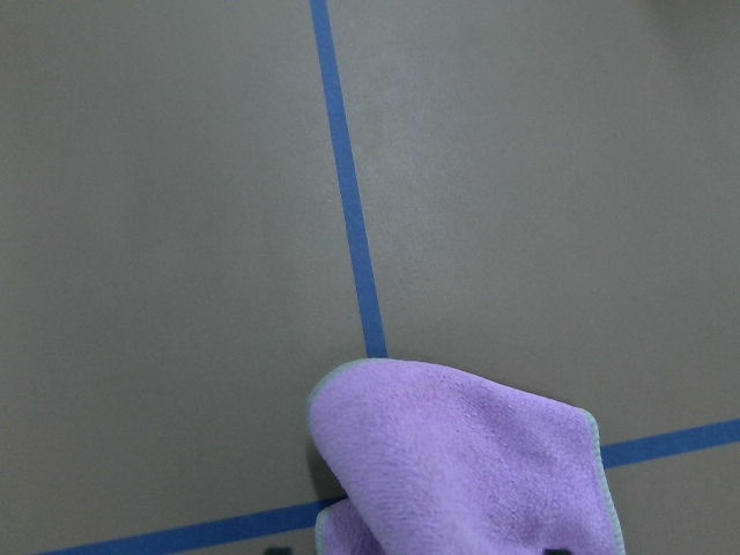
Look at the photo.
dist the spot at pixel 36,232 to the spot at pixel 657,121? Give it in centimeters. A straight line from the spot at pixel 36,232 to the spot at pixel 657,121 would be 34.5 cm long.
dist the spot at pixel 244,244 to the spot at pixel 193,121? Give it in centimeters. A straight line from the spot at pixel 244,244 to the spot at pixel 193,121 would be 8.1 cm long.
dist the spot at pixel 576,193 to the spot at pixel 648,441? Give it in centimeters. A straight line from the spot at pixel 576,193 to the spot at pixel 648,441 would be 13.0 cm long.
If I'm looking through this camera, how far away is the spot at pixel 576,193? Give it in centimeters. Along the camera's viewing axis, the spot at pixel 576,193 is 29.0 cm out.
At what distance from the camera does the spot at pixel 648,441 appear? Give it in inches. The z-distance from the camera to the spot at pixel 648,441 is 9.8 in.
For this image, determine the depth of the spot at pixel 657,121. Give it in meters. Along the camera's viewing axis, the spot at pixel 657,121 is 0.305 m out.
